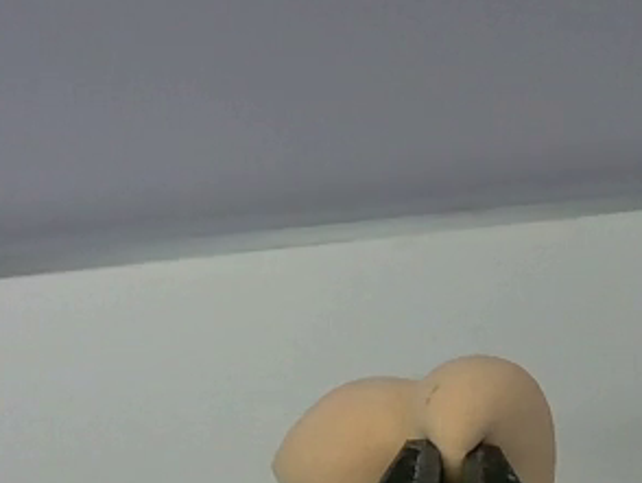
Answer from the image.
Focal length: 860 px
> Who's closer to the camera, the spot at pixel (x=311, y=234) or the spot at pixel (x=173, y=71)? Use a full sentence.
In this photo, of the spot at pixel (x=311, y=234) and the spot at pixel (x=173, y=71), the one closer to the camera is the spot at pixel (x=173, y=71).
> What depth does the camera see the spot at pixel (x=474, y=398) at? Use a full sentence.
In camera coordinates, the spot at pixel (x=474, y=398) has a depth of 15.1 cm.
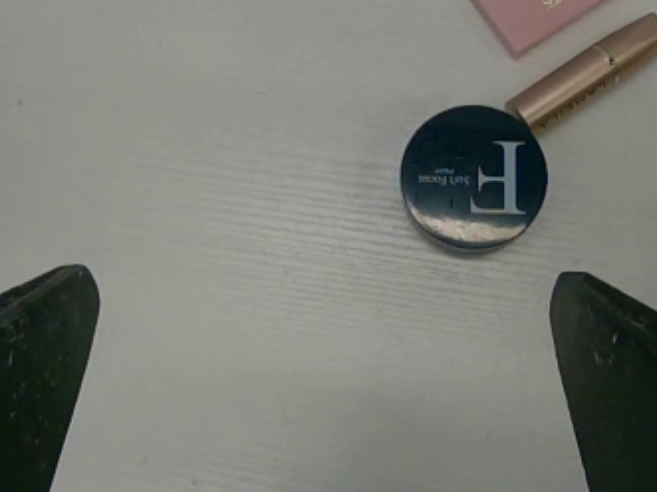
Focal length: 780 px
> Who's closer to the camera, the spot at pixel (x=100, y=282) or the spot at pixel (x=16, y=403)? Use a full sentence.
In this photo, of the spot at pixel (x=100, y=282) and the spot at pixel (x=16, y=403), the one closer to the camera is the spot at pixel (x=16, y=403).
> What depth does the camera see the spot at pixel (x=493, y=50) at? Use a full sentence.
In camera coordinates, the spot at pixel (x=493, y=50) has a depth of 36.0 cm.
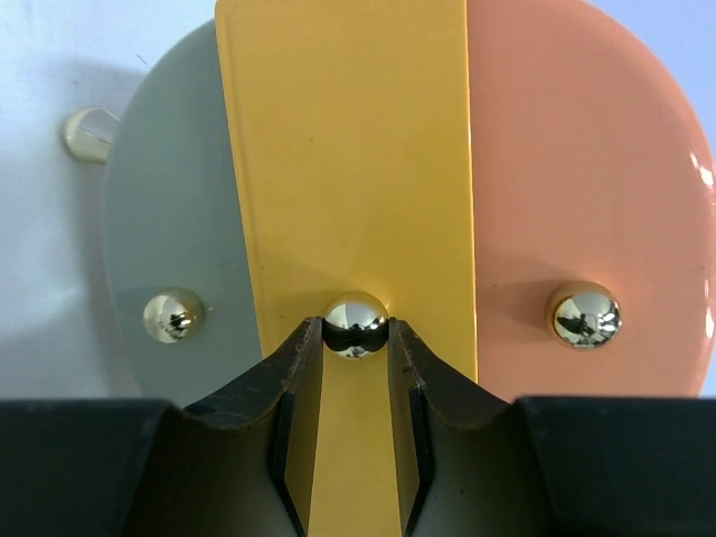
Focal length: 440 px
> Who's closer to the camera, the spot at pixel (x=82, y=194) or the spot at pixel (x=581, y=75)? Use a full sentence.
In this photo, of the spot at pixel (x=82, y=194) and the spot at pixel (x=581, y=75), the one closer to the camera is the spot at pixel (x=581, y=75).
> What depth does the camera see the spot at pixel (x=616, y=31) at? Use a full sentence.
In camera coordinates, the spot at pixel (x=616, y=31) has a depth of 12.9 cm.
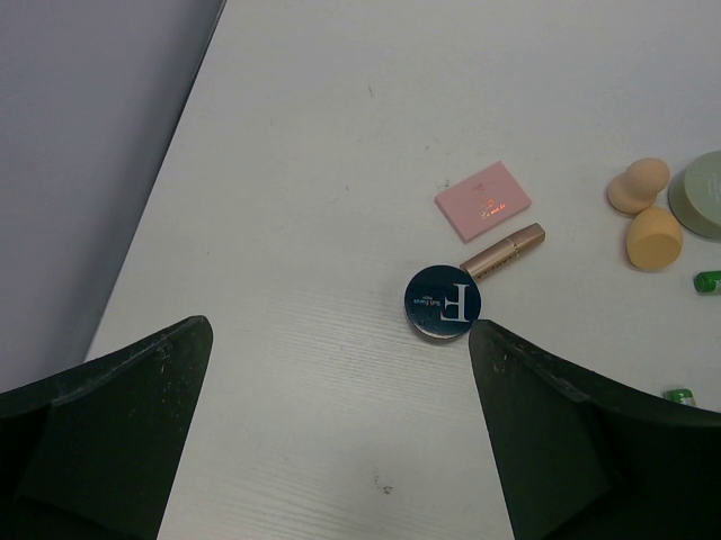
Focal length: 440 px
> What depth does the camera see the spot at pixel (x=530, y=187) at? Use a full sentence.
In camera coordinates, the spot at pixel (x=530, y=187) has a depth of 41.5 cm.
